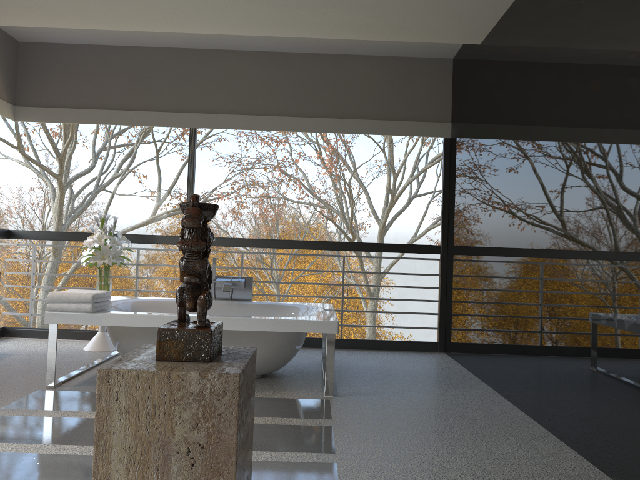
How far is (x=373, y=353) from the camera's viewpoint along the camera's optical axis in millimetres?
5407

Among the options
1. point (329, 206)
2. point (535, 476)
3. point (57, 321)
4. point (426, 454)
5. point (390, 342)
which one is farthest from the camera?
point (329, 206)

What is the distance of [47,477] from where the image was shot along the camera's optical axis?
2256mm

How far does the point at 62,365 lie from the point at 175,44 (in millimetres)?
3229

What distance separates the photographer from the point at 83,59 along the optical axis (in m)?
5.64

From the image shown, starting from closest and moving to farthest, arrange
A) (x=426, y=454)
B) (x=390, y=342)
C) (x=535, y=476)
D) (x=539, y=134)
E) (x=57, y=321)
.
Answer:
(x=535, y=476) → (x=426, y=454) → (x=539, y=134) → (x=57, y=321) → (x=390, y=342)

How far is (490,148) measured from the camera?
14.2 ft

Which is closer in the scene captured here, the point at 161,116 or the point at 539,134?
the point at 539,134

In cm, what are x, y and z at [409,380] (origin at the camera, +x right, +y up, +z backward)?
(68, -112, -425)

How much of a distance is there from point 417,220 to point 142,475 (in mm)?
6739

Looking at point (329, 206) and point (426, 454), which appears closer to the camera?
point (426, 454)

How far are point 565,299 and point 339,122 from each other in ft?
10.7

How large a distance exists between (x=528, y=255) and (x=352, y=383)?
157 cm

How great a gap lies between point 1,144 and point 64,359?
4343 mm

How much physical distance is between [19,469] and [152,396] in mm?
1648

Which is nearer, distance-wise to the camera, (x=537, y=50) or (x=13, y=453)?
(x=13, y=453)

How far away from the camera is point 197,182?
745cm

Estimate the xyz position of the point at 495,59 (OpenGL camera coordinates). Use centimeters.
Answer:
(136, 136, -430)

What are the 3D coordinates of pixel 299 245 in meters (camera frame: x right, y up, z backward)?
(-0.21, -0.12, -5.63)

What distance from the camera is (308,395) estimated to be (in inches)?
146

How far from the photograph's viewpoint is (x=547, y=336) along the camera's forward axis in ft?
10.4

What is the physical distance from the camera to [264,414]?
3.25 metres

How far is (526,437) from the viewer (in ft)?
9.78
